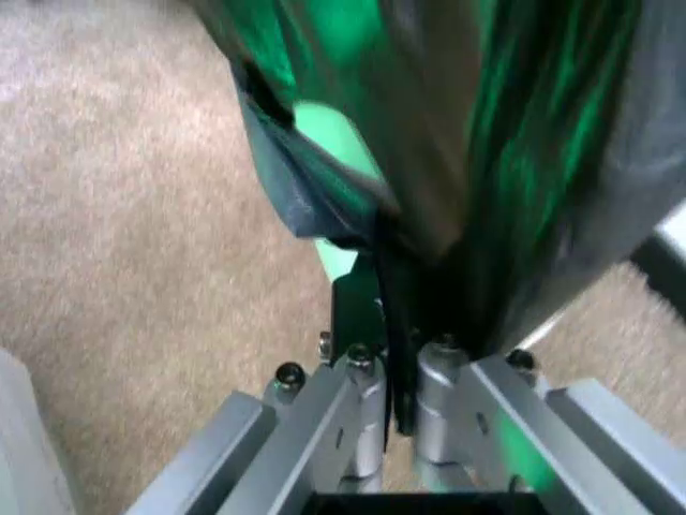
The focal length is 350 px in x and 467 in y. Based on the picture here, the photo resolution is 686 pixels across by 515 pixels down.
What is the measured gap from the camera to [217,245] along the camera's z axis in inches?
16.46

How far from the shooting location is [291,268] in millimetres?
406

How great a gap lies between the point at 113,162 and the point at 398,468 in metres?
0.46

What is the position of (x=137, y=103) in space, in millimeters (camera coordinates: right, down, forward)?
(-294, -175, 510)

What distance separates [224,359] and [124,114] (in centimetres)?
33.3

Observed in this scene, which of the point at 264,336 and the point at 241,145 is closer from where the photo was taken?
the point at 264,336

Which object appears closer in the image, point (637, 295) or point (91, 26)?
point (637, 295)

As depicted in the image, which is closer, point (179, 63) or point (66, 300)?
point (66, 300)

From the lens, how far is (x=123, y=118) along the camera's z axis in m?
0.50

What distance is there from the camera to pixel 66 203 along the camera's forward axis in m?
0.44

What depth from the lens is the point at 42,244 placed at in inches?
16.25

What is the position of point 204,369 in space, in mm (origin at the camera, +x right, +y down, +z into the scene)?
(-137, 83, 358)

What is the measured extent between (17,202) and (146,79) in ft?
0.69

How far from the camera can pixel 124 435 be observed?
1.094 feet

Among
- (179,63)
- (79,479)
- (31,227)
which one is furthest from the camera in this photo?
(179,63)

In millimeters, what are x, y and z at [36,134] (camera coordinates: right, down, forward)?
(-414, -132, 478)

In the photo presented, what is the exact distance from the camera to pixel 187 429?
0.33m

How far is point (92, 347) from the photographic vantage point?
367 millimetres

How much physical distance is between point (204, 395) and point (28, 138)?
39.0 cm

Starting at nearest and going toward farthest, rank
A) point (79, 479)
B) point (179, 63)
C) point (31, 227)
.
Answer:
point (79, 479) → point (31, 227) → point (179, 63)

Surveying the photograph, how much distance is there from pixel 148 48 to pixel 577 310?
2.252 ft

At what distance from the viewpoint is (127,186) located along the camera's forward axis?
45.2 centimetres

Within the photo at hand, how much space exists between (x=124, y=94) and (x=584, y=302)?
0.67 metres
